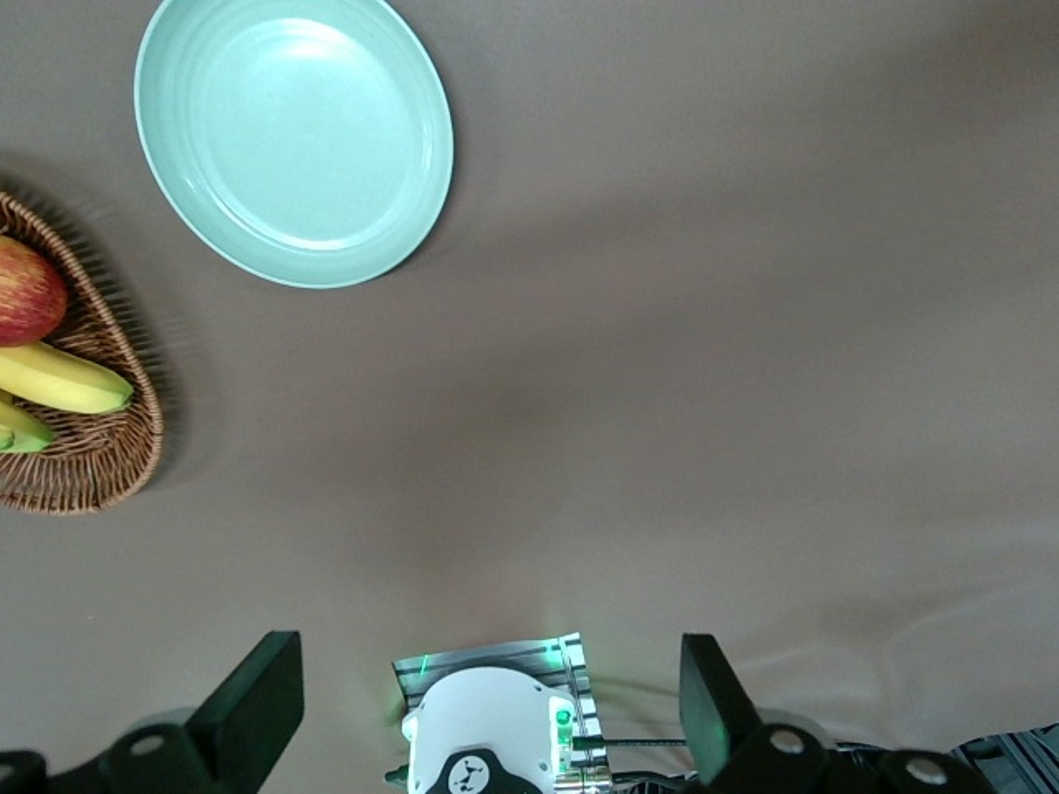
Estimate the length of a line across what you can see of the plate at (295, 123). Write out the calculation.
Actual size ≈ 19.8 cm
Edge pixels: (143, 143), (452, 143)
Size in pixels = 452 − 143 = 309 px
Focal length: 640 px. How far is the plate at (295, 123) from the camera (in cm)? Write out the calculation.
Depth = focal length × actual size / size in pixels = 640 × 19.8 / 309 = 41.0 cm
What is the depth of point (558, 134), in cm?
43.5
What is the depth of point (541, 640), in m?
0.657
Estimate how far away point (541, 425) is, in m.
0.539
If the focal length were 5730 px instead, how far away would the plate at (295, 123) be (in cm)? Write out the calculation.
Depth = focal length × actual size / size in pixels = 5730 × 19.8 / 309 = 367.2 cm
